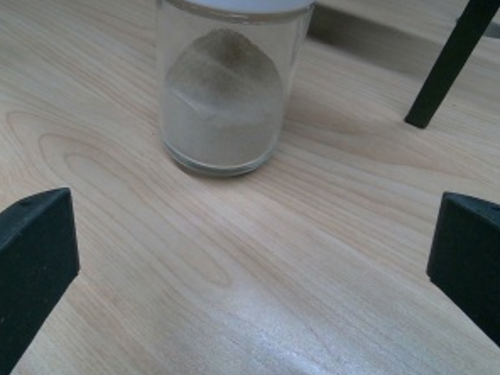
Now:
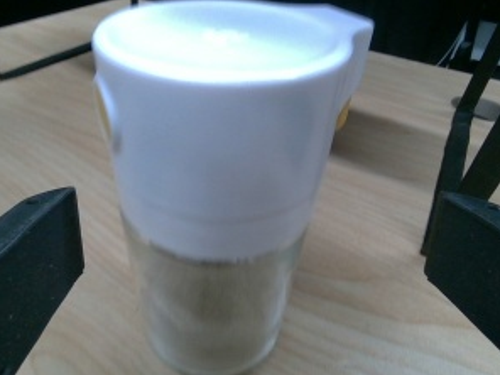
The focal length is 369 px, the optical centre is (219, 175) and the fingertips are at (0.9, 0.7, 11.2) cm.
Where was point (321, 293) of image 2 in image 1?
[313, 137]
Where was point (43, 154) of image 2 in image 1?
[67, 26]
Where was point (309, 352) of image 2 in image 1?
[299, 172]
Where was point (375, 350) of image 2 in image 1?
[355, 176]
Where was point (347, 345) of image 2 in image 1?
[331, 171]
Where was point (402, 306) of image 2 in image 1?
[382, 152]
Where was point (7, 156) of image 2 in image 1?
[33, 23]
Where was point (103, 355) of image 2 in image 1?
[125, 160]
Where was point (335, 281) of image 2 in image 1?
[326, 131]
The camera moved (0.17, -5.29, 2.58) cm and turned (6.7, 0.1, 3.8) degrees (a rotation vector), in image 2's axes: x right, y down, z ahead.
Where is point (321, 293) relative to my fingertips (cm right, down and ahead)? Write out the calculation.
Match in image 1: (313, 137)
Lens distortion: small
With the camera's turn undone = (313, 137) rotated by (-6.7, -0.1, -3.8) degrees = (310, 174)
Shift in y = 174 − 293 = -119 px
Pixels from centre = 174 − 175 = -1 px
Depth = (focal length × move down − pixels from centre × move ahead) / shift = (369 × (-5.29) − (-1) × 2.58) / (-119) = (-1952.01 − (-2.58)) / (-119) = -1949.43 / (-119) = 16.4 cm
Right of the camera = (x − centre x) × depth / focal length = (321 − 219) × 16.4 / 369 = 4.5 cm
Down from the camera = (y − centre y) × depth / focal length = (293 − 175) × 16.4 / 369 = 5.2 cm
From the fingertips = (right, down, depth) − fingertips = (4.5, 5.2, 16.4) − (0.9, 0.7, 11.2) = (3.6, 4.5, 5.2) cm
Would the fingertips close on that exact spot? no
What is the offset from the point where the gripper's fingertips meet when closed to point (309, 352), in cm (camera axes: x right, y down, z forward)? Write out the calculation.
Match in image 1: (299, 172)
Lens distortion: small
With the camera's turn undone = (299, 172) rotated by (-6.7, -0.1, -3.8) degrees = (300, 210)
Shift in y = 210 − 352 = -142 px
Pixels from centre = 210 − 175 = 35 px
Depth = (focal length × move down − pixels from centre × move ahead) / shift = (369 × (-5.29) − 35 × 2.58) / (-142) = (-1952.01 − 90.3) / (-142) = -2042.31 / (-142) = 14.4 cm
Right of the camera = (x − centre x) × depth / focal length = (309 − 219) × 14.4 / 369 = 3.5 cm
Down from the camera = (y − centre y) × depth / focal length = (352 − 175) × 14.4 / 369 = 6.9 cm
From the fingertips = (right, down, depth) − fingertips = (3.5, 6.9, 14.4) − (0.9, 0.7, 11.2) = (2.6, 6.2, 3.2) cm
Would the fingertips close on that exact spot? no
